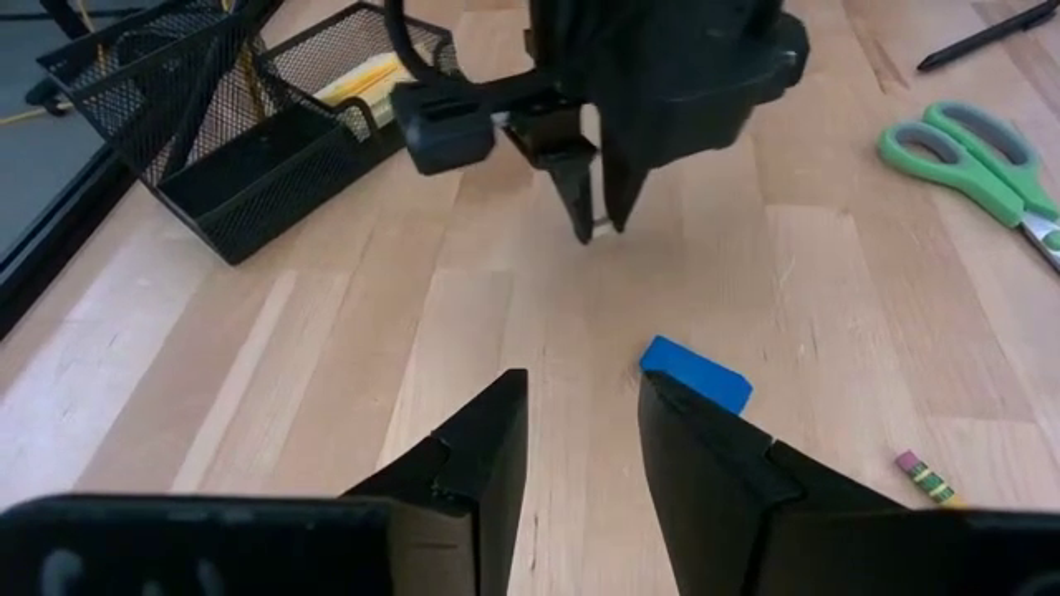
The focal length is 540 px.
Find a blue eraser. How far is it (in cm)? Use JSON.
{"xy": [719, 383], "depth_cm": 24.3}
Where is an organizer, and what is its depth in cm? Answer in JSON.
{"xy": [240, 149], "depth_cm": 34.5}
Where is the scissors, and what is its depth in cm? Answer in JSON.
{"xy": [984, 164], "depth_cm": 30.7}
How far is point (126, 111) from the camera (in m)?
0.300
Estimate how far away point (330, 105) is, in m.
0.350
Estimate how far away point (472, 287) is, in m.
0.297
